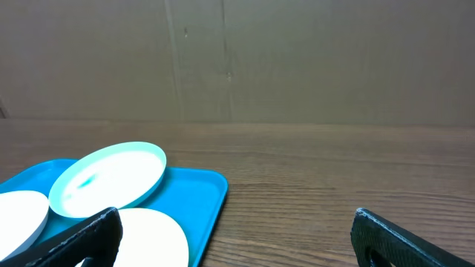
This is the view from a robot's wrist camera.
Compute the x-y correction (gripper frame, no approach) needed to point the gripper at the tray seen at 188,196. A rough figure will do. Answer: It's 0.08 m left and 0.18 m down in the gripper's frame.
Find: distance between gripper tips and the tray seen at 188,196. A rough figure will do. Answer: Close to 0.31 m.
